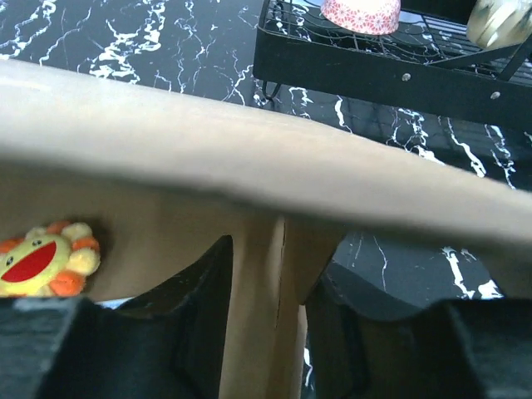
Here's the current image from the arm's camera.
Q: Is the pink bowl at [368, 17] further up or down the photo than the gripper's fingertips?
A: up
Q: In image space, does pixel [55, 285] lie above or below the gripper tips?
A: below
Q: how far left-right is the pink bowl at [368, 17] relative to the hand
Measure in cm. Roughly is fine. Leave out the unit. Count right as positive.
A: 14
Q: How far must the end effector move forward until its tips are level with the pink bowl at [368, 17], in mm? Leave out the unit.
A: 384
